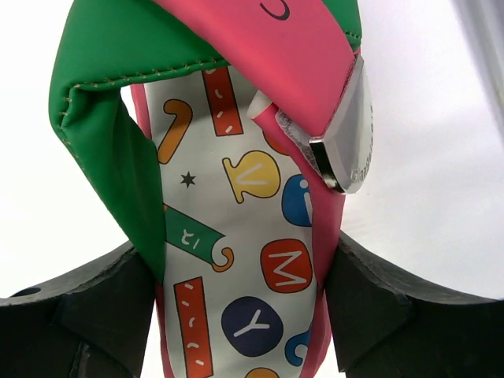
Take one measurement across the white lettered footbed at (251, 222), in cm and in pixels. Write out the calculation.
True span ≈ 5.2 cm
Opposite edges: (166, 230), (310, 218)
Span in pixels = √((310 - 166)² + (230 - 218)²) = 144 px
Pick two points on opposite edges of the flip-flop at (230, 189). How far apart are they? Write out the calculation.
True span ≈ 7.6 cm
Opposite edges: (95, 189), (355, 189)
Span in pixels = 355 - 95 = 260 px
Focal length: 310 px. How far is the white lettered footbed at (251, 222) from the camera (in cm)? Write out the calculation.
Distance = focal length · true span / span in pixels = 310 · 5.2 / 144 = 11.2 cm
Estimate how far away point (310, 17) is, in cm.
8.5
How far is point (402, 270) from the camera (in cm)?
8.7
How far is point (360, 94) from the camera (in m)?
0.10
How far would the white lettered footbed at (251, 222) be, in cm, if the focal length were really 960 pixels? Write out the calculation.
Distance = focal length · true span / span in pixels = 960 · 5.2 / 144 = 34.7 cm
